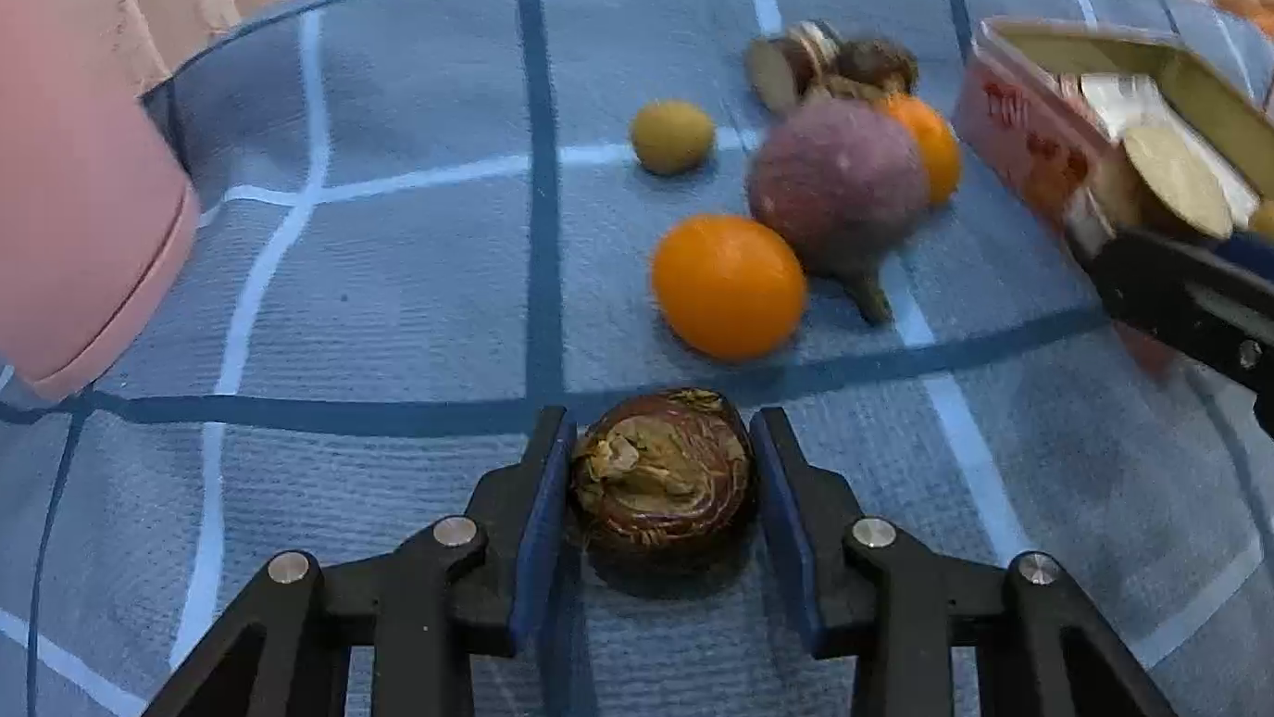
The real width of the small yellow-green fruit at (671, 136) is roughly 30 mm.
In this image, the depth of the blue checked cloth at (393, 287) is roughly 168 mm.
The Euclidean distance from the small yellow-green fruit at (671, 136) to the purple fruit at (837, 186) measures 71 mm.
